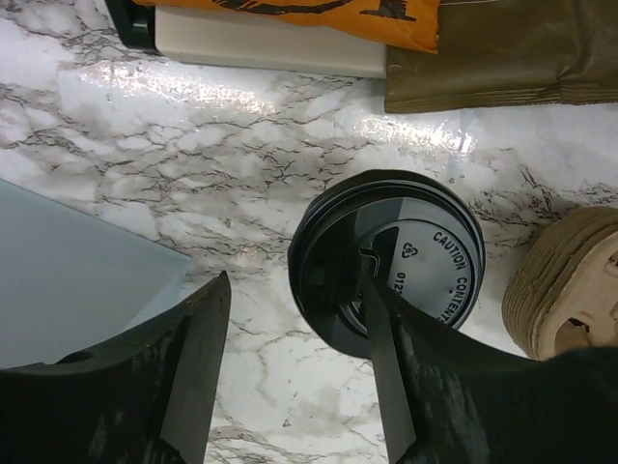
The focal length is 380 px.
Would you say the spare carrier at (560, 280) is less than 10 inches from the gripper's fingertips? Return a boolean.
true

